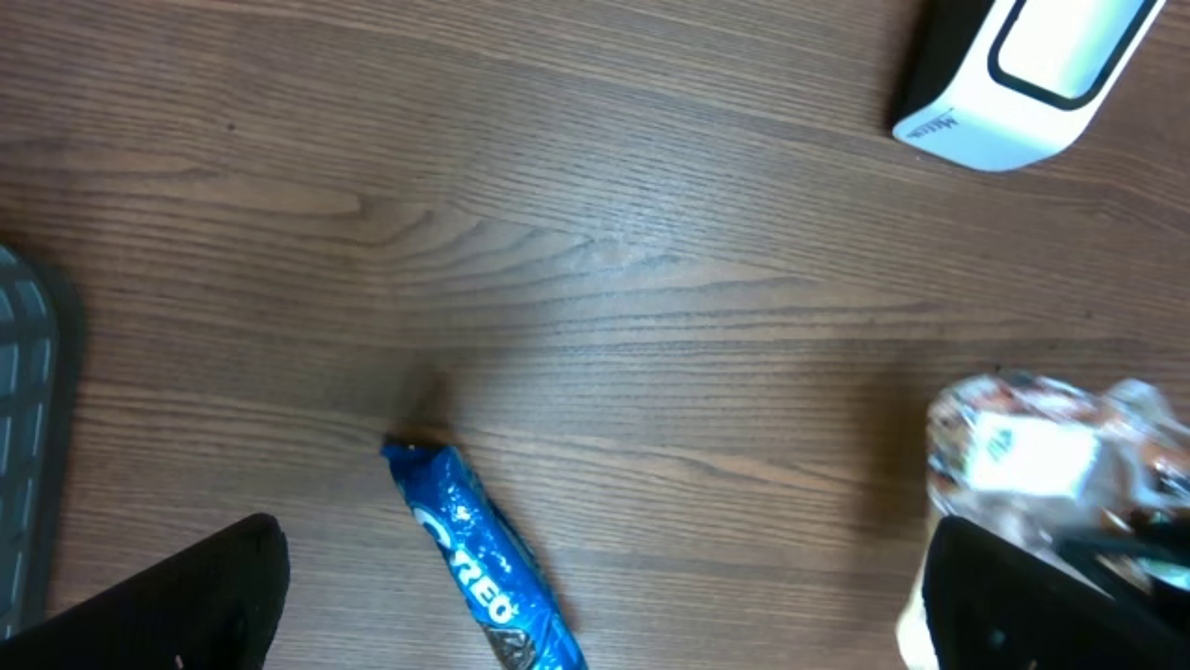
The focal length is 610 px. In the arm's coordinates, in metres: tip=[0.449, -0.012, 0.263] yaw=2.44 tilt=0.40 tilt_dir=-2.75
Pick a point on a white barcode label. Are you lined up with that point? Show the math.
White barcode label: at (1031, 456)
Going straight down, the gripper lands at: (510, 348)
Offset right in the image ~ 0.260 m
Offset up in the image ~ -0.046 m
Image right, in the arm's axes = (cos(yaw), sin(yaw)) = (cos(2.44), sin(2.44)) = (-0.764, 0.645)
Image up, in the arm's axes = (-sin(yaw), cos(yaw)) = (-0.645, -0.764)
Move = offset right * image right + offset up * image up = 0.260 * (-0.764, 0.645) + (-0.046) * (-0.645, -0.764) = (-0.169, 0.203) m
New position = tip + move = (0.449, -0.012) + (-0.169, 0.203) = (0.280, 0.191) m
Distance to move = sqrt((-0.169)**2 + 0.203**2) = 0.264 m
Lined up (within 0.02 m)? 0.264 >= 0.02, so no
